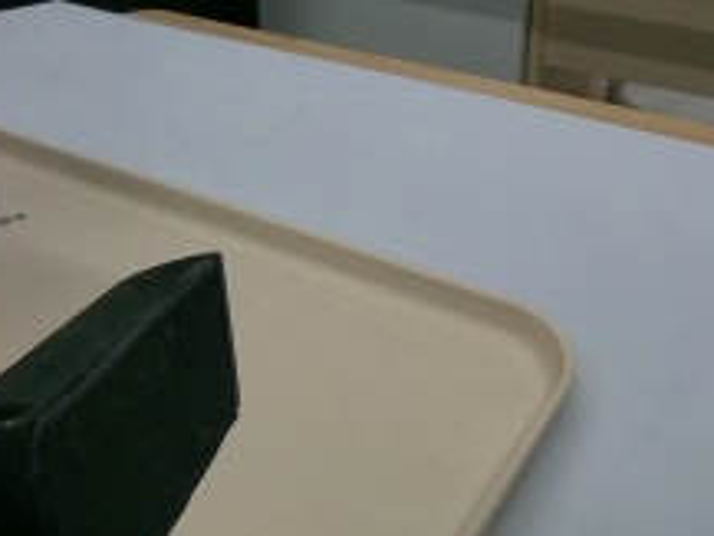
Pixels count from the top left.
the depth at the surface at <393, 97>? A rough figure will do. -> Close to 47 centimetres.
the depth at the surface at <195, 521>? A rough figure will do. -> Close to 19 centimetres.
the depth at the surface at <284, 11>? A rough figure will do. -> Close to 183 centimetres.
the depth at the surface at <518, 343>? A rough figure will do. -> Close to 24 centimetres.
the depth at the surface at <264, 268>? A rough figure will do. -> Close to 29 centimetres.
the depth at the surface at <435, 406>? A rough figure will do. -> Close to 22 centimetres.
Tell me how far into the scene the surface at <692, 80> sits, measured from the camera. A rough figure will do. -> It's roughly 131 centimetres from the lens.
